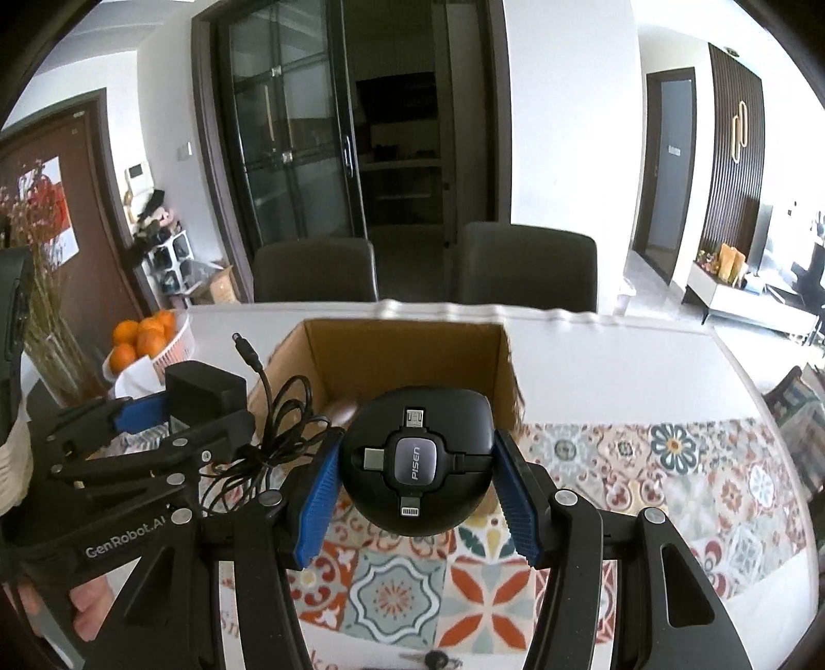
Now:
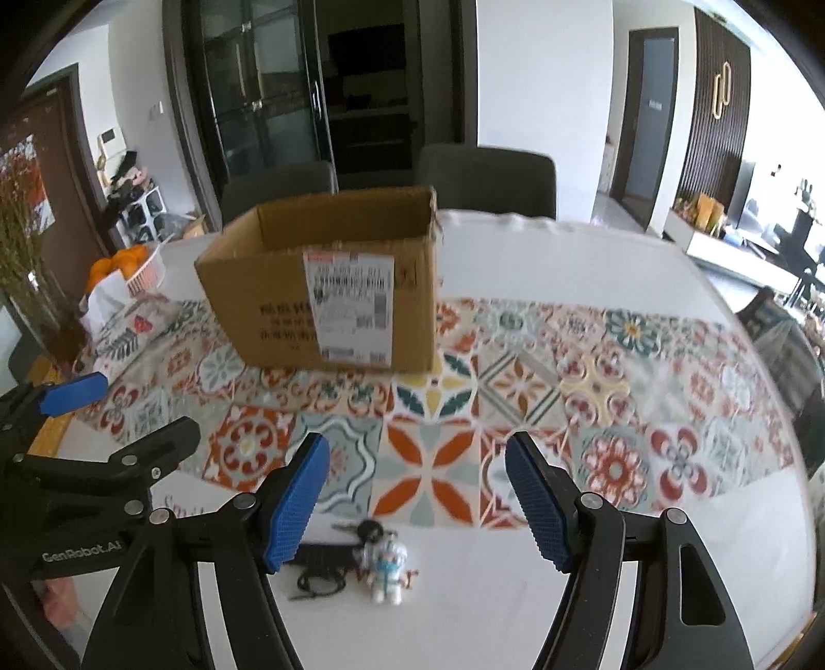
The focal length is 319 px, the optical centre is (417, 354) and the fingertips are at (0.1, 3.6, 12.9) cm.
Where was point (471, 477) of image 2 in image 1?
[526, 612]
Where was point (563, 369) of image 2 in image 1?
[611, 500]
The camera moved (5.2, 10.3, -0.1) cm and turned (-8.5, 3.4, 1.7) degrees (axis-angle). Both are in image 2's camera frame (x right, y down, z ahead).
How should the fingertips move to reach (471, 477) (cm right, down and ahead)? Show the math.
In image 1: (526, 612)
Lens distortion: too large to triangulate
Depth ≈ 26.3 cm
Right of the camera ≈ 4.7 cm
Down from the camera ≈ 10.8 cm
From the fingertips = (right, down, depth) − fingertips = (4.7, 10.8, 26.3) − (0.1, 3.6, 12.9) = (4.6, 7.2, 13.4) cm
If I closed now, would that point be between the fingertips? no
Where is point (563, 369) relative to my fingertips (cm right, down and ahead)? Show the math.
In image 1: (611, 500)
Lens distortion: too large to triangulate
Depth ≈ 33.6 cm
Right of the camera ≈ 16.7 cm
Down from the camera ≈ 1.7 cm
From the fingertips = (right, down, depth) − fingertips = (16.7, 1.7, 33.6) − (0.1, 3.6, 12.9) = (16.6, -1.9, 20.7) cm
If I closed now, would that point be between the fingertips? no
